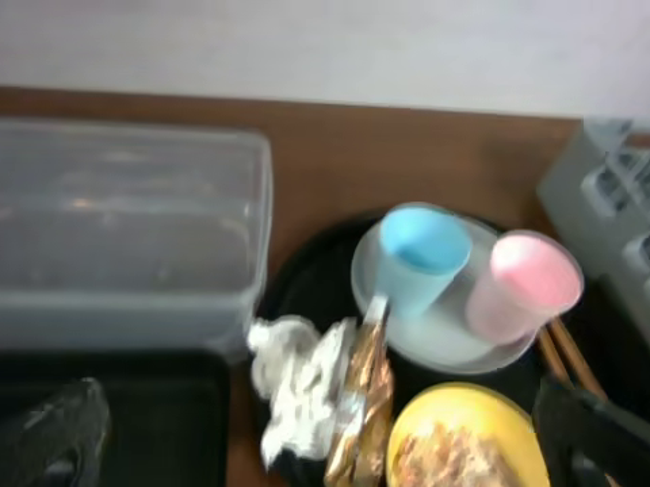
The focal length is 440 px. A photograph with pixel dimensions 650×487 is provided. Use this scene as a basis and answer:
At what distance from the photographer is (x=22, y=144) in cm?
40.9

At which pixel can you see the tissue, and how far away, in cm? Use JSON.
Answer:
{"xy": [295, 372], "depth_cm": 32.8}

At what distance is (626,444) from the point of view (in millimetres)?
67

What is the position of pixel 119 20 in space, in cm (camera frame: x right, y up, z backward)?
(-25.8, 28.0, -54.9)

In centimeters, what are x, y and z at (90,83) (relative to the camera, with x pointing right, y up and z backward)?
(-32.8, 22.4, -61.0)

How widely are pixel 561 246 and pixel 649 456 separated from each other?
501 millimetres

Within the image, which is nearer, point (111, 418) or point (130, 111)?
point (111, 418)

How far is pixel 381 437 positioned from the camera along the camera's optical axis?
1.053 ft

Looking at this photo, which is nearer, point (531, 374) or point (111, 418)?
point (111, 418)

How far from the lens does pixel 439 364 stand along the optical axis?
0.38 m

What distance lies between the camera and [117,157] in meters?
0.43

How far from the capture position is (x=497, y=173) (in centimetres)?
59.0

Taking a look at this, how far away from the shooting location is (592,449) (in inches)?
2.98

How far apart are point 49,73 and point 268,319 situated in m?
0.49

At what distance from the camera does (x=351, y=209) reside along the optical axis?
0.52 meters

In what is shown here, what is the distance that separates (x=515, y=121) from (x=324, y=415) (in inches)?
22.06

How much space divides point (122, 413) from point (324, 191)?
1.036 feet

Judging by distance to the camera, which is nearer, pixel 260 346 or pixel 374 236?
pixel 260 346
